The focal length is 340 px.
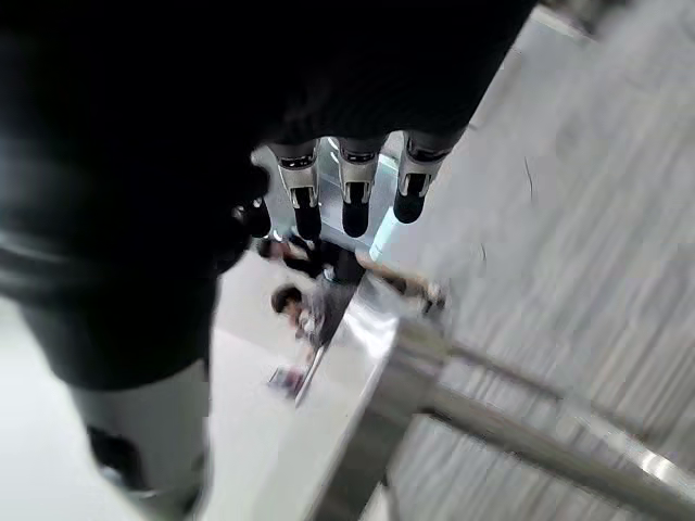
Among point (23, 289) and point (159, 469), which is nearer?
point (23, 289)

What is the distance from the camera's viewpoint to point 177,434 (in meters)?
0.086

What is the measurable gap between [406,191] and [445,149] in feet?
0.122

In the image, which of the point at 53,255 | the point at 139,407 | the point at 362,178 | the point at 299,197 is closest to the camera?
the point at 53,255

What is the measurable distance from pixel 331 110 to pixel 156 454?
9.1 cm

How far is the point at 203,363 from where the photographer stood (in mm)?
81

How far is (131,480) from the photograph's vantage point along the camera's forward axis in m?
0.090

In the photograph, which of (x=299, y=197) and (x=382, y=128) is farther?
(x=299, y=197)

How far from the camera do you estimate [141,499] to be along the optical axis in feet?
0.341

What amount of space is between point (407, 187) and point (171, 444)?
0.422ft

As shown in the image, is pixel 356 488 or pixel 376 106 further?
pixel 356 488

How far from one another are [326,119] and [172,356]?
5.9cm

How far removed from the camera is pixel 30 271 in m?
0.056

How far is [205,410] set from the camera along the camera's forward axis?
94mm

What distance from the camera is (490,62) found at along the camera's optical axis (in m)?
0.064

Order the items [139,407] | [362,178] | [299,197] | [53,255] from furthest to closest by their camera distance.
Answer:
[299,197] > [362,178] > [139,407] > [53,255]

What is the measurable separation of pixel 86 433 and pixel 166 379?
0.030 metres

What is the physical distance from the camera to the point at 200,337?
0.248 feet

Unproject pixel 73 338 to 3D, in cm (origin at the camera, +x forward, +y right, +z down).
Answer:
(6.2, -4.6, 1.1)

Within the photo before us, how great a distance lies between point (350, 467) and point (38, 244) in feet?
0.697

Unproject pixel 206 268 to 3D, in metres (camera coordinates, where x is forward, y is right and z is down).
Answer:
(0.066, -0.024, -0.001)

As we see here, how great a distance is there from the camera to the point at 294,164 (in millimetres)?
143

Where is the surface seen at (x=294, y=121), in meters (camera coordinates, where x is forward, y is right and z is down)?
(0.066, -0.007, -0.030)
